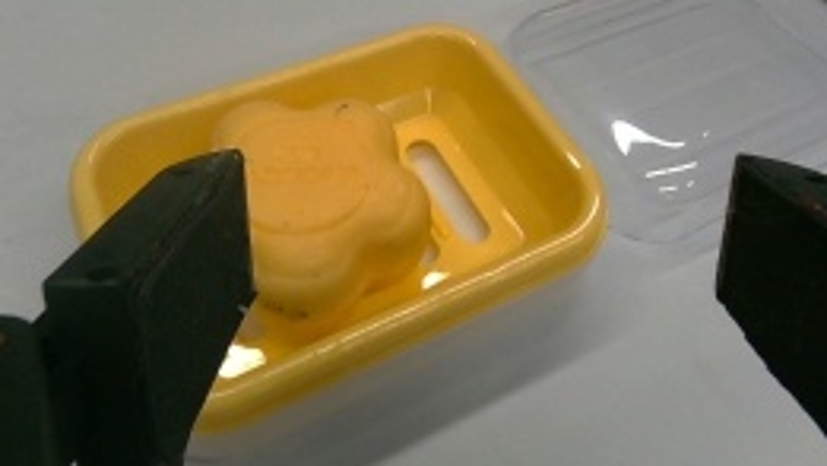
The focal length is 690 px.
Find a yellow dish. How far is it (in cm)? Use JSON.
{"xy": [505, 169], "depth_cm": 21.4}
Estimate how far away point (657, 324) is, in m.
0.201
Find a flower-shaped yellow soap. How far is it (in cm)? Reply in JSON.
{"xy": [340, 213], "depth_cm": 16.5}
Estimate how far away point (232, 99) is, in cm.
19.9
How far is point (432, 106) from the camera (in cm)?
23.1
